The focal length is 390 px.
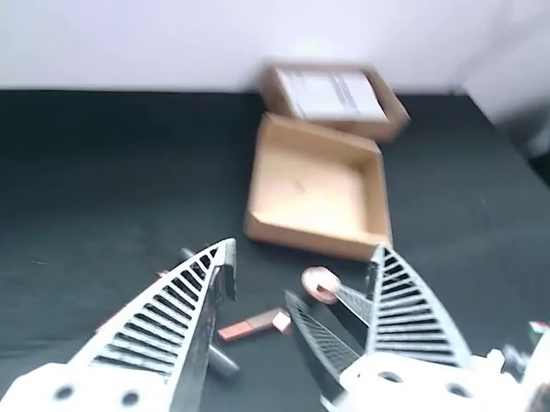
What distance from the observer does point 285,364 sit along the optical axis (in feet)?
1.217

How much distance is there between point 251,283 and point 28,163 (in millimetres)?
271

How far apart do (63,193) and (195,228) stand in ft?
0.463

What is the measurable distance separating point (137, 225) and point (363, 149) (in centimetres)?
33.1

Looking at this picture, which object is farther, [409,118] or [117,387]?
[409,118]

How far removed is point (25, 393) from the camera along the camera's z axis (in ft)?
0.233

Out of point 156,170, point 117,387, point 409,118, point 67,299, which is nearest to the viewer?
point 117,387

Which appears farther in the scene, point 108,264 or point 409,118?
point 409,118

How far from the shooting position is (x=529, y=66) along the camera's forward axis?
2.783 feet

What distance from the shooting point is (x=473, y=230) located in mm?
596

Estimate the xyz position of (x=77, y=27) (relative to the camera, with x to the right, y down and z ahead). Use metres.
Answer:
(-0.228, -0.204, 0.473)

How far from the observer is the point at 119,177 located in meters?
0.447

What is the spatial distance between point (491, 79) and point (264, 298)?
741 mm

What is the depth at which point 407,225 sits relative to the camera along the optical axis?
552 millimetres

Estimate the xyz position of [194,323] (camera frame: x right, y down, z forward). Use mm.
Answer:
(-18, 31, 96)

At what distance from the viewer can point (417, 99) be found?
0.796 metres

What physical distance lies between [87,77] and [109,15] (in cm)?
9.7

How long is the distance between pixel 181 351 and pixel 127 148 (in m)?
0.429

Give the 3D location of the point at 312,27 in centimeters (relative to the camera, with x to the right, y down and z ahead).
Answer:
(6.8, -25.5, 58.9)

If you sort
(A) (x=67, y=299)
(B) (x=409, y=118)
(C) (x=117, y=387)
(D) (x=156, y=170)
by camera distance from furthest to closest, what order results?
(B) (x=409, y=118) → (D) (x=156, y=170) → (A) (x=67, y=299) → (C) (x=117, y=387)

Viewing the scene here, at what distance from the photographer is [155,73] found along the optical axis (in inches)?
21.90

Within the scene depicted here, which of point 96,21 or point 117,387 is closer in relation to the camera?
point 117,387

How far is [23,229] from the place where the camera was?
0.372 metres
